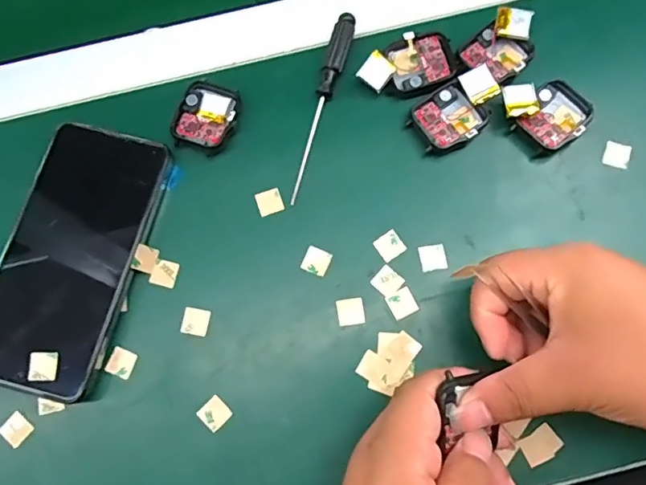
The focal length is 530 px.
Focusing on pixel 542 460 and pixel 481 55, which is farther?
pixel 481 55

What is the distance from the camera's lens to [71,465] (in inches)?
11.92

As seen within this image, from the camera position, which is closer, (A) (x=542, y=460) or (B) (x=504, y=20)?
(A) (x=542, y=460)

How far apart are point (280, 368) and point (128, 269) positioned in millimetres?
109

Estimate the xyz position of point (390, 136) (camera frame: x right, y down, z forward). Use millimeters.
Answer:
(43, -67, 336)

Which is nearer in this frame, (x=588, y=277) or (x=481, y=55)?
(x=588, y=277)

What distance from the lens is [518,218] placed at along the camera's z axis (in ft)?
1.07

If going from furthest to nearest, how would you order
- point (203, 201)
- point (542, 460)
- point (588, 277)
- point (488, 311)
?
point (203, 201) > point (542, 460) > point (488, 311) > point (588, 277)

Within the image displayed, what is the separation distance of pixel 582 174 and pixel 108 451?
33.2cm

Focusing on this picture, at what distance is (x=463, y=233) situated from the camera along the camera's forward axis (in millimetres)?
324

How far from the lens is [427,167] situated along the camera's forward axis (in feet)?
1.09

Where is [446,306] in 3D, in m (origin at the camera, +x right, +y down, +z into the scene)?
(0.074, 0.038, 0.316)

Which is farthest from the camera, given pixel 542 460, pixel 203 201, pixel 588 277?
pixel 203 201

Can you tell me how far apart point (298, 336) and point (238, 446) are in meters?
0.07

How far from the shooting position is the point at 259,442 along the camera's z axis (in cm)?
29.7

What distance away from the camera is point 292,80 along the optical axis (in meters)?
0.34

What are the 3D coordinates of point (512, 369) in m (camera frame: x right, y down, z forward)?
(0.090, 0.060, 0.249)

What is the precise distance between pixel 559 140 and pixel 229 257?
217 mm

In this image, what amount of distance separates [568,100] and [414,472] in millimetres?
249

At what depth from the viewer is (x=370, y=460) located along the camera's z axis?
238 mm

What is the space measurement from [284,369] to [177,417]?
68 millimetres

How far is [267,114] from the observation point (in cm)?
34.2

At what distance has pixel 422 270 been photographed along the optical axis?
31.9cm
